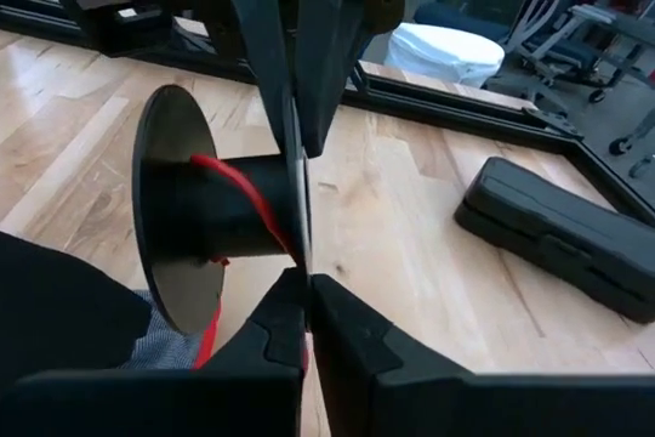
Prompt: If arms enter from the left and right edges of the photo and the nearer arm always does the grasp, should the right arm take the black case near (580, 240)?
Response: Yes.

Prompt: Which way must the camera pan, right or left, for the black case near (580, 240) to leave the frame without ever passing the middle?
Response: Left.

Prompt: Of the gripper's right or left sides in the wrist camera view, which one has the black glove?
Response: Left.

